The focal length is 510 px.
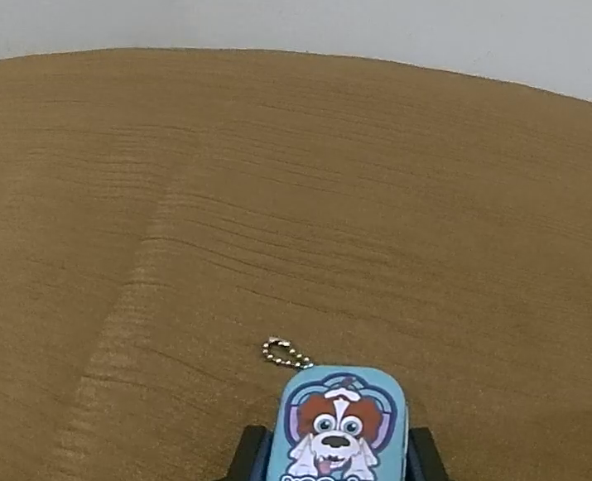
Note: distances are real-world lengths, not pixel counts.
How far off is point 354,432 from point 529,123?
0.696 feet

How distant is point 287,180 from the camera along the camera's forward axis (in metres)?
0.209

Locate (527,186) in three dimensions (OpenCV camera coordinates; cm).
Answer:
(10.1, -2.6, 20.9)

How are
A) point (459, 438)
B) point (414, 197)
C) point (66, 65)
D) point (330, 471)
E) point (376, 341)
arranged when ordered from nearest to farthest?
point (330, 471) < point (459, 438) < point (376, 341) < point (414, 197) < point (66, 65)

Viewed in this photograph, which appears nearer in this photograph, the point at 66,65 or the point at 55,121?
the point at 55,121

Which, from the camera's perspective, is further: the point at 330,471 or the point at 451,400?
the point at 451,400

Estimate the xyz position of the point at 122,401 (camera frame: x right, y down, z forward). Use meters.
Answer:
(-0.052, 0.046, 0.140)

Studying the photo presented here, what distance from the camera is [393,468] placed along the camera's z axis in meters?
0.093

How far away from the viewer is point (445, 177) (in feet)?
0.693

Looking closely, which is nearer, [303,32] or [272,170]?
[272,170]

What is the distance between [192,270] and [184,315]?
0.76 inches

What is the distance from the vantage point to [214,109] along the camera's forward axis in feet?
0.830

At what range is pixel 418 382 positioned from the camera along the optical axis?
0.142m

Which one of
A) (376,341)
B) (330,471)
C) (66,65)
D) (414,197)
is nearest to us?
(330,471)

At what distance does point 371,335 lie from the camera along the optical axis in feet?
0.508

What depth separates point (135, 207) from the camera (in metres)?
0.200

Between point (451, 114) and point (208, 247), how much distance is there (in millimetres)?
146

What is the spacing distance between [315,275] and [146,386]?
0.219 ft

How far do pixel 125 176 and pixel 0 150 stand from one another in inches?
3.58

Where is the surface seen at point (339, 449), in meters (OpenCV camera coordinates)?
(0.008, 0.042, 0.096)

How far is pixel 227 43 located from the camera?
329 mm

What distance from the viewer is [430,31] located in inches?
11.71

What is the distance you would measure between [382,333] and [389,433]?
58mm
